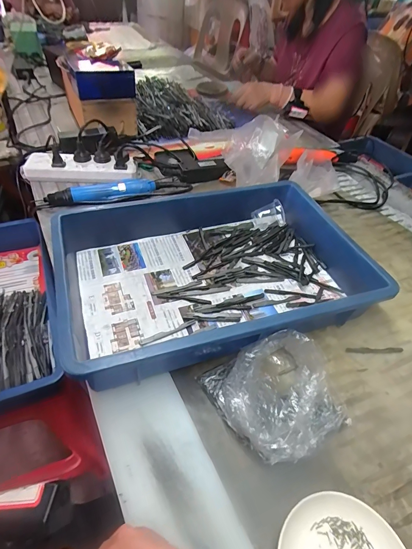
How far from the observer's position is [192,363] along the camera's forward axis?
392mm

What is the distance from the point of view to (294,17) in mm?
1069

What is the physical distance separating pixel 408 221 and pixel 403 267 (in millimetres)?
154

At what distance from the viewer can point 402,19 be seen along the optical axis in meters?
1.617

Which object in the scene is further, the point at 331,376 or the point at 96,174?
the point at 96,174

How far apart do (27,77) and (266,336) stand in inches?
49.15

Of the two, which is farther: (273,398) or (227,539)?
(273,398)

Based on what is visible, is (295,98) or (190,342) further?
(295,98)

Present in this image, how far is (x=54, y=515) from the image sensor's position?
218 mm

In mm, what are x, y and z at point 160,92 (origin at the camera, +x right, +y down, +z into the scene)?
(-143, -566, 969)

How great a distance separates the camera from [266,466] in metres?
0.328

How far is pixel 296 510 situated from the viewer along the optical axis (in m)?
0.298

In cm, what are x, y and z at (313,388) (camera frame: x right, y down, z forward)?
(12.6, 13.4, 36.6)

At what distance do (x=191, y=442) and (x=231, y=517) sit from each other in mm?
76

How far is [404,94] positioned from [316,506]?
2144 millimetres

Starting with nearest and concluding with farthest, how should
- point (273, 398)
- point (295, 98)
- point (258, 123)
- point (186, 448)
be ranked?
point (186, 448), point (273, 398), point (258, 123), point (295, 98)

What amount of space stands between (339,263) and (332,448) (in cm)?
28.4

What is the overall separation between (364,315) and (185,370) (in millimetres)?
291

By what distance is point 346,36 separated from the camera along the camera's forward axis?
96.8 centimetres

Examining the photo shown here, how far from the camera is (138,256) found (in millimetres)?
522

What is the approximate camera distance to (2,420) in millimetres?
519

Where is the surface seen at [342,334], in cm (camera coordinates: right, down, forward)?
(20.0, 8.7, 45.6)

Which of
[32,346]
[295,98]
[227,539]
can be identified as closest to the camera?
[227,539]
